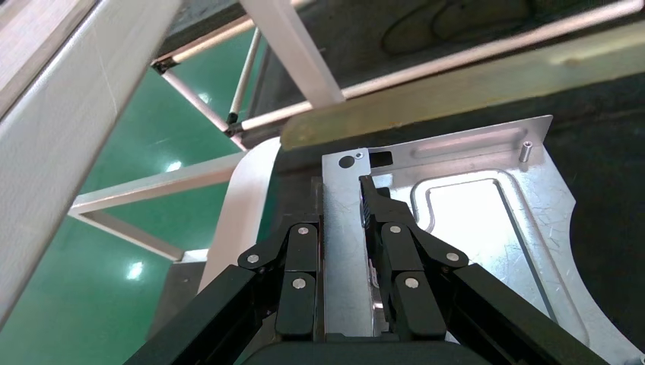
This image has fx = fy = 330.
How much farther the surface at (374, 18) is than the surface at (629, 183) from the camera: ninety-one centimetres.
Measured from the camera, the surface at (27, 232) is ten centimetres away.
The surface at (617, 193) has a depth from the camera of seventeen centimetres.
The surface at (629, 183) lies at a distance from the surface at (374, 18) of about one hundred seven centimetres.
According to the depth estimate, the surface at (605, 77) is twenty centimetres from the camera.
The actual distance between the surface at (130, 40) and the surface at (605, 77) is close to twenty-seven centimetres.
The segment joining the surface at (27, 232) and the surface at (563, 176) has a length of twenty-five centimetres.
